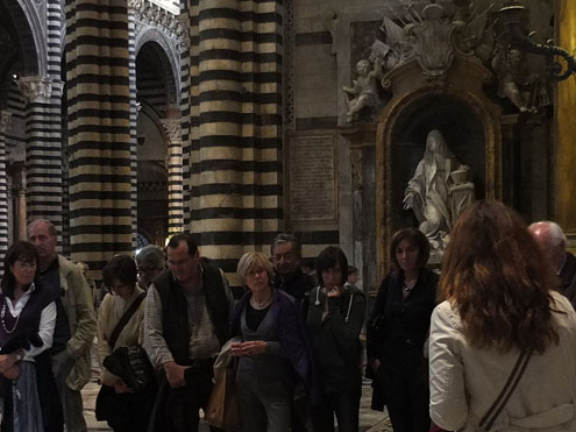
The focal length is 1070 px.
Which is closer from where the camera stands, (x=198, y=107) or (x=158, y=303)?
(x=158, y=303)

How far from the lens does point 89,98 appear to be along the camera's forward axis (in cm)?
2168

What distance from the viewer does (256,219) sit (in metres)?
16.2

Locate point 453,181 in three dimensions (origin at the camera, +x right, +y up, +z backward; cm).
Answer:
(233, 48, -1543)

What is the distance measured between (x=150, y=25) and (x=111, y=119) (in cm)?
1668

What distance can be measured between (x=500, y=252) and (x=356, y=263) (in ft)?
43.6

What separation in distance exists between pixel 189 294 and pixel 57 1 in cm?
2625

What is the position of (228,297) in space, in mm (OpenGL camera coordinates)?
(-381, -522, -6829)

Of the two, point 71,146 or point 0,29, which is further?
point 0,29

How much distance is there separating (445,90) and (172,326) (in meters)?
9.94

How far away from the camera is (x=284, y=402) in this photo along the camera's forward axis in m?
6.26

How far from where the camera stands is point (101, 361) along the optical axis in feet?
22.4

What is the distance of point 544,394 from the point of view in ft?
9.98

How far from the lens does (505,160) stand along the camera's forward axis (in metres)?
15.5

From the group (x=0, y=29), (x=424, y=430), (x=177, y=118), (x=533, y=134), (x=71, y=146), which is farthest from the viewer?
(x=177, y=118)

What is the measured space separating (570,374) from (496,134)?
41.8 ft

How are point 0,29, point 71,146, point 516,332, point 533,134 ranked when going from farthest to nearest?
point 0,29 > point 71,146 > point 533,134 > point 516,332

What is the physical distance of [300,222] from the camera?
16857mm

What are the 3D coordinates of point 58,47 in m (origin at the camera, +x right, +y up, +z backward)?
(-6.54, 4.77, -30.94)

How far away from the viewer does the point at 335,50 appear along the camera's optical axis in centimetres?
1694

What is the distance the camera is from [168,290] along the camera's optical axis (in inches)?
259

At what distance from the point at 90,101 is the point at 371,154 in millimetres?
7651

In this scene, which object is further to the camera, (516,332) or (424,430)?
(424,430)
